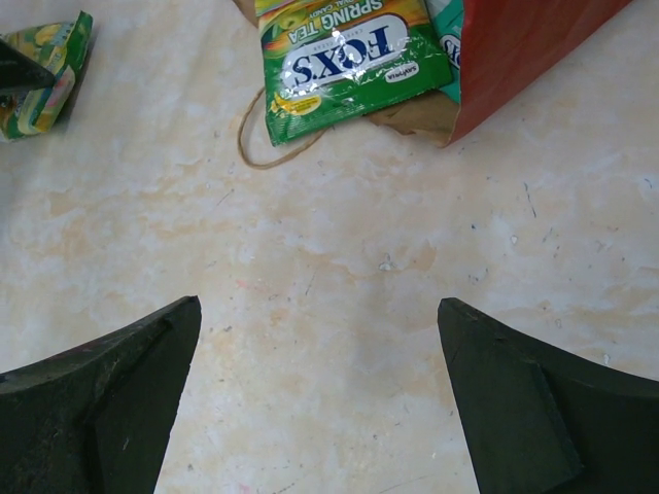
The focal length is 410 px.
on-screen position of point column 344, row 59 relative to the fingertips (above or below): above
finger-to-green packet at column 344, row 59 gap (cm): 21.4
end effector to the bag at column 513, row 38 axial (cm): 11.0
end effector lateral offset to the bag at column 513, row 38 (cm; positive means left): -8.8
